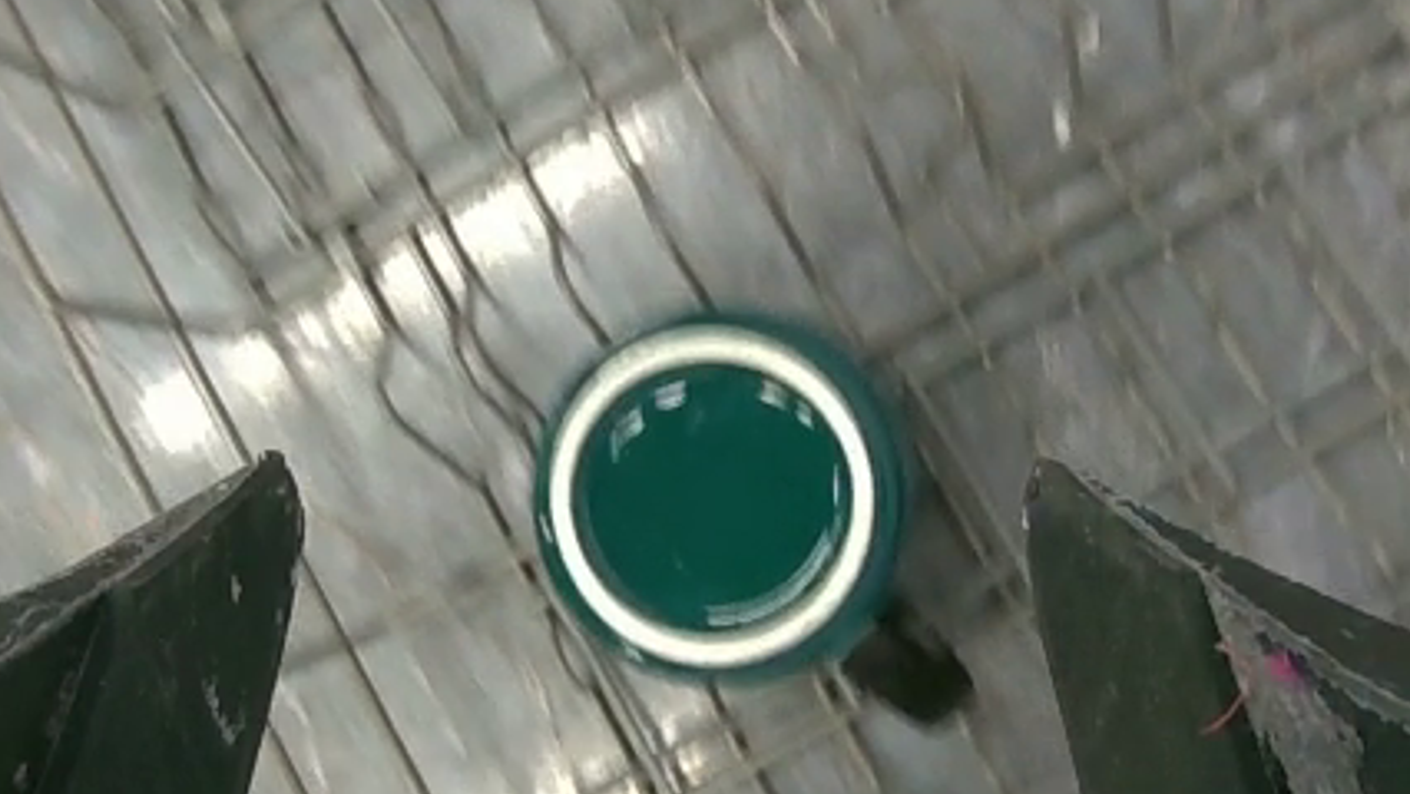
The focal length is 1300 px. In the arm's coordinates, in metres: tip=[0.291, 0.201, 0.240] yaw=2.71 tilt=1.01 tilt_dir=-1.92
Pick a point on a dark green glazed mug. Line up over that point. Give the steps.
Dark green glazed mug: at (723, 468)
Going straight down, the gripper lands at: (741, 501)
Error right in the picture ~ -0.004 m
Error up in the picture ~ 0.008 m
Picture right, in the arm's axes = (cos(yaw), sin(yaw)) = (cos(2.71), sin(2.71)) = (-0.908, 0.418)
Picture up, in the arm's axes = (-sin(yaw), cos(yaw)) = (-0.418, -0.908)
Move = error right * picture right + error up * picture up = -0.004 * (-0.908, 0.418) + 0.008 * (-0.418, -0.908) = (0.000, -0.009) m
Target = tip + move = (0.291, 0.201) + (0.000, -0.009) = (0.291, 0.192) m
Length of the move = sqrt(0.000**2 + (-0.009)**2) = 0.009 m
Lined up to begin with (within 0.02 m)? 0.009 < 0.02, so yes
